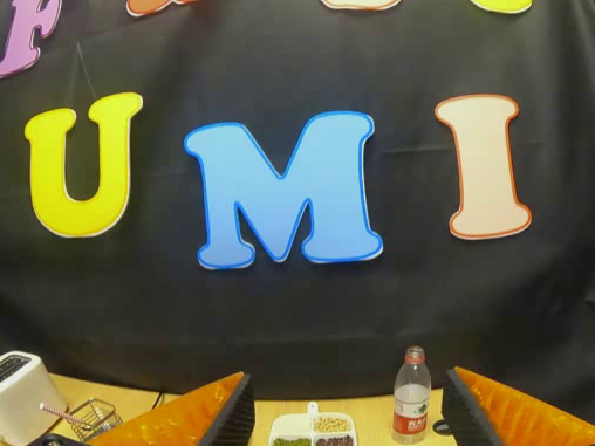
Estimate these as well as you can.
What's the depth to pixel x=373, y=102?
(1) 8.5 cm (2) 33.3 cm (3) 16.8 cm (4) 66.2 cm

(4) 66.2 cm

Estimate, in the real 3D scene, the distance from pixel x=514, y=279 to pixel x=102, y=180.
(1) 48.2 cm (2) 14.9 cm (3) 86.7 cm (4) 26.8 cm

(3) 86.7 cm

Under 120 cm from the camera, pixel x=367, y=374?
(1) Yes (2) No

(1) Yes

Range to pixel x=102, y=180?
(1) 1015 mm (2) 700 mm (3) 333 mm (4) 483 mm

(2) 700 mm

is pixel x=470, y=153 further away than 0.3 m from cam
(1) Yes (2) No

(1) Yes

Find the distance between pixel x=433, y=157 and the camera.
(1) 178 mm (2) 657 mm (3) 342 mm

(2) 657 mm

